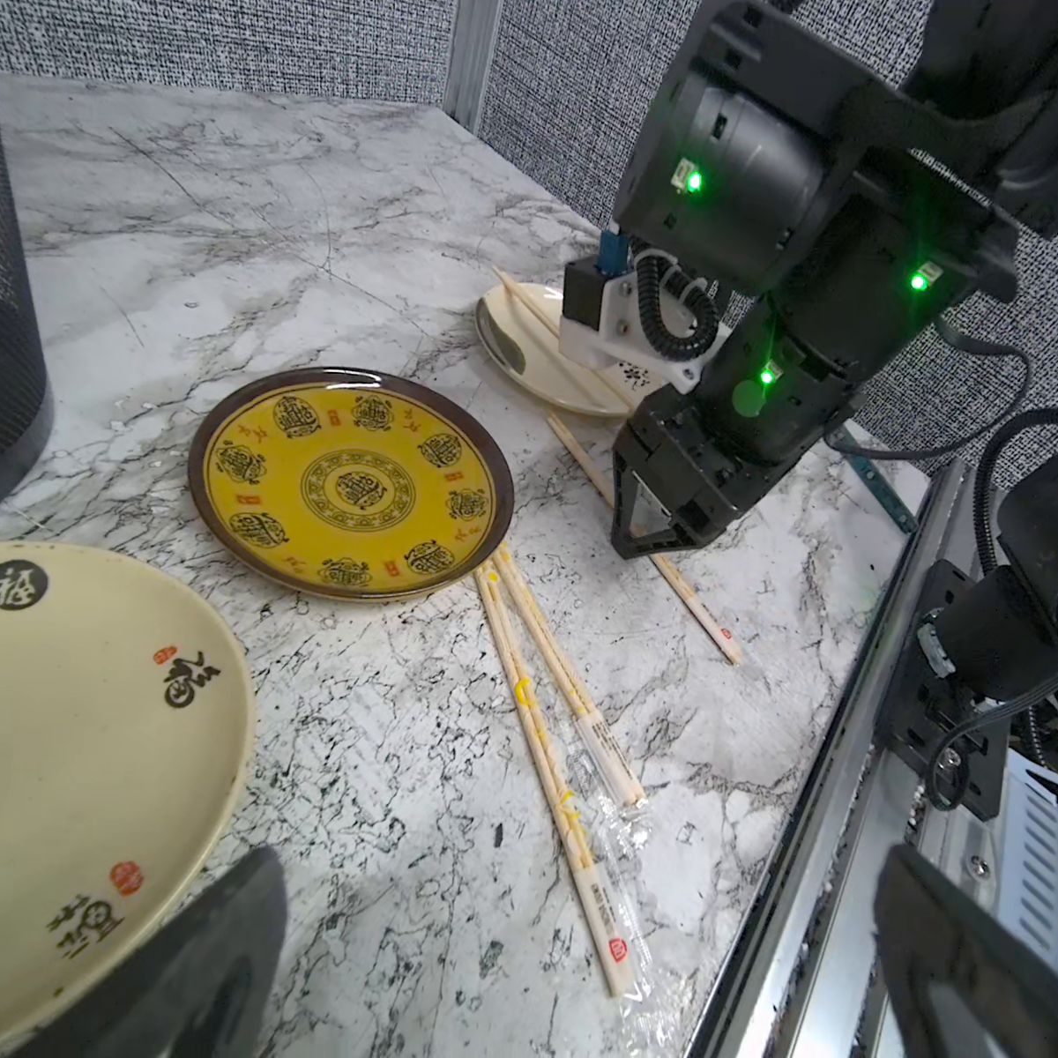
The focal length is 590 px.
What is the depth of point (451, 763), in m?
0.232
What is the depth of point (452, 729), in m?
0.240
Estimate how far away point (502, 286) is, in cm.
45.2
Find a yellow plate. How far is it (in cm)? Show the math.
Pixel: (352, 487)
Endpoints: (189, 484), (511, 484)
Span in the image = 511 - 189 = 322 px
Actual span ~ 14.7 cm
Depth = focal length * actual span / span in the image = 590 * 14.7 / 322 = 26.9 cm
